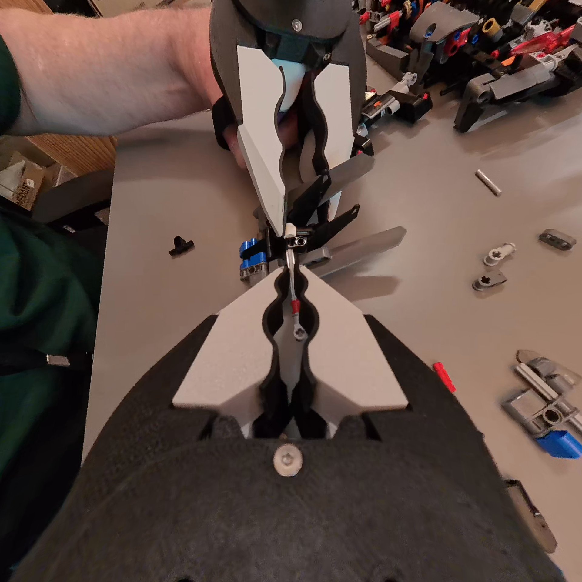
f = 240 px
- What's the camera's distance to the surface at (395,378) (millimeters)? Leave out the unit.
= 71
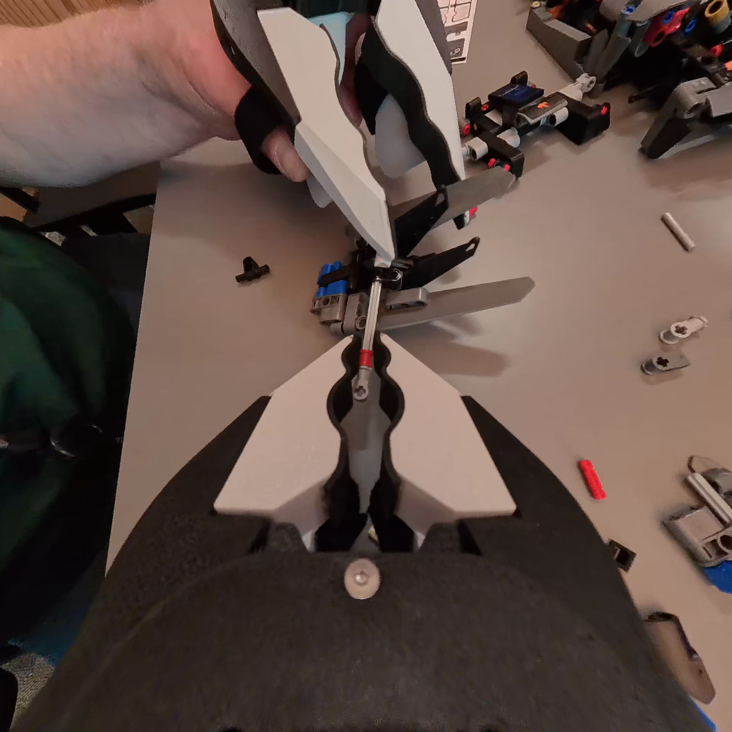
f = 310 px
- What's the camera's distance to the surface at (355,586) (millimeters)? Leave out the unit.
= 50
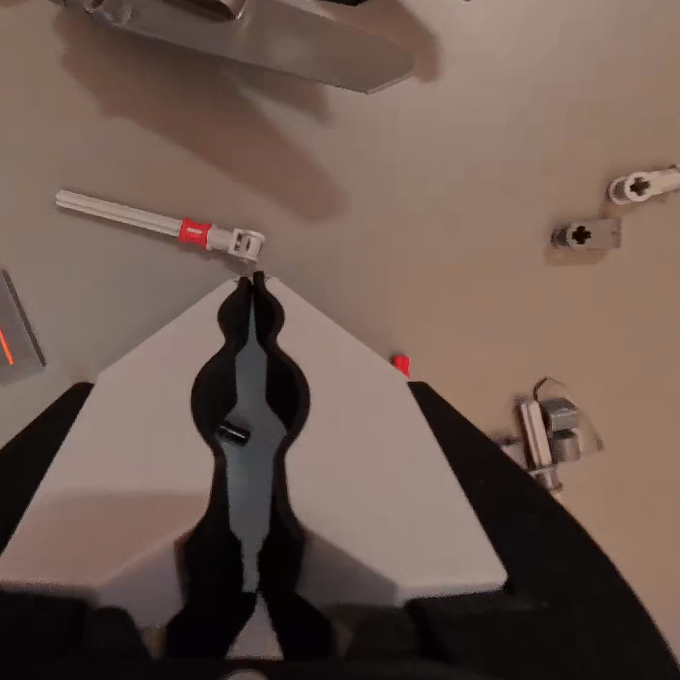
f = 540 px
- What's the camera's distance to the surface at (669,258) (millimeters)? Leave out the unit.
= 163
